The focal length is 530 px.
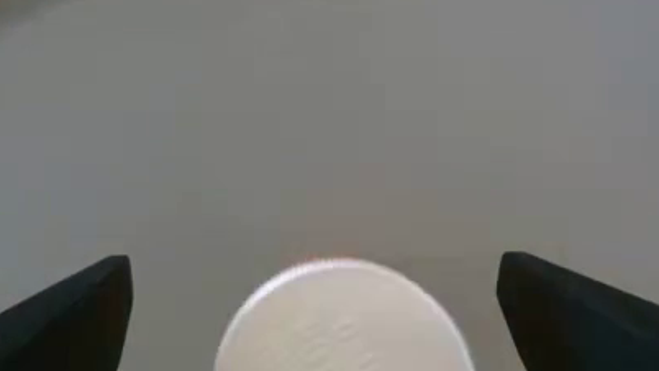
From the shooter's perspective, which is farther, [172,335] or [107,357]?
[172,335]

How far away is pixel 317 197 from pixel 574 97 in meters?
0.081

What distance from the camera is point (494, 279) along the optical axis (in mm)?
164

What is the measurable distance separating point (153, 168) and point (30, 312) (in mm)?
92

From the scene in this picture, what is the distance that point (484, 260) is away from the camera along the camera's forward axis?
0.163 meters

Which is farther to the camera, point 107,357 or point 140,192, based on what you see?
point 140,192

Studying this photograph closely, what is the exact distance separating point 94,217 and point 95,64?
1.88 inches

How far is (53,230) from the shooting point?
0.525 feet

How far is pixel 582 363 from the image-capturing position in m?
0.088

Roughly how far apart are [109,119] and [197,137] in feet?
0.095

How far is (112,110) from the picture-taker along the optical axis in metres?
0.161

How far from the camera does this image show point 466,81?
0.538 ft

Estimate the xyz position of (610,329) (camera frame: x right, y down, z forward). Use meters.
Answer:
(0.041, 0.021, 0.082)

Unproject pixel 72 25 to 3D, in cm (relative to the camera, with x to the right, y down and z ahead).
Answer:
(-8.1, -5.0, 16.1)

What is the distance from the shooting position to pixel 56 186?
160 millimetres

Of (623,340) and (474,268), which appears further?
(474,268)

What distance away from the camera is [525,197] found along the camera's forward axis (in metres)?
0.164

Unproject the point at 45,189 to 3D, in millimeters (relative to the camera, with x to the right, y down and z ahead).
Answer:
(-90, 1, 160)

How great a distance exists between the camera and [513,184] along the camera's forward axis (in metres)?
0.164

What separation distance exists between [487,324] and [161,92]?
121 mm

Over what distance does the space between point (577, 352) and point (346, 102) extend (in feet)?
0.316
